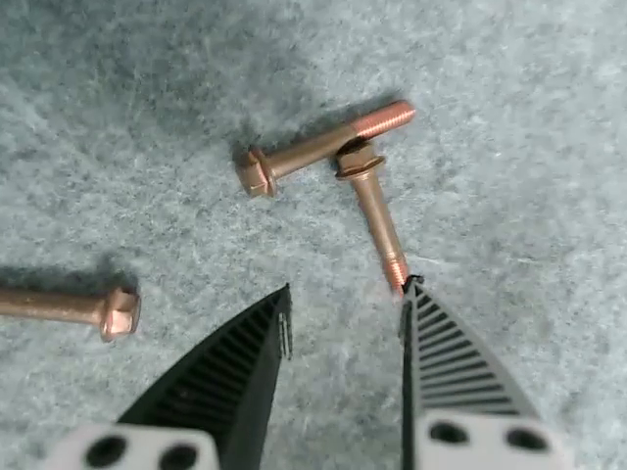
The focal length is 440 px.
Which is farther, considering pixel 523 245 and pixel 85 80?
pixel 523 245

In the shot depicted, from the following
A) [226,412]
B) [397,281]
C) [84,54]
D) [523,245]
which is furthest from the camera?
[523,245]

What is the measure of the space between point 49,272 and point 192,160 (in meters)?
0.063

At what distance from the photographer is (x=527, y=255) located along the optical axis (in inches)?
8.18

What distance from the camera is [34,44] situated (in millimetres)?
146

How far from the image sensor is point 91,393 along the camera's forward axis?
0.540 feet

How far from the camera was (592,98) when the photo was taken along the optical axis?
20.7 centimetres

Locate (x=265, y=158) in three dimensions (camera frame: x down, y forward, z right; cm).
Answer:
(-2.8, 15.9, -1.8)

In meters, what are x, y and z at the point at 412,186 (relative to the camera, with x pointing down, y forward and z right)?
(-0.021, 0.188, 0.042)

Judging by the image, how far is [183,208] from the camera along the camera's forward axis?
0.164 meters

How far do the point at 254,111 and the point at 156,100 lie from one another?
0.114 feet

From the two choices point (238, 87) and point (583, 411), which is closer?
point (238, 87)

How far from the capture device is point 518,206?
203 millimetres

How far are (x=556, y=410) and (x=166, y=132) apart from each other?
226mm

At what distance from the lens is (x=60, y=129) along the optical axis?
0.151 meters

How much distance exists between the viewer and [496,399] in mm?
80

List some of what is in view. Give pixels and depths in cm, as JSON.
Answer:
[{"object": "table", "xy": [529, 117], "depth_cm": 19.9}]
